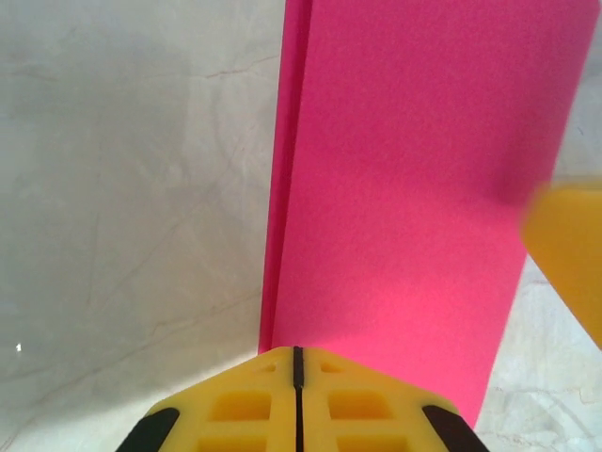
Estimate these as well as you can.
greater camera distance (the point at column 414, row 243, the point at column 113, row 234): point at column 414, row 243
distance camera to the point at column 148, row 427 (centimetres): 6
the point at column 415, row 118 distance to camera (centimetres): 10
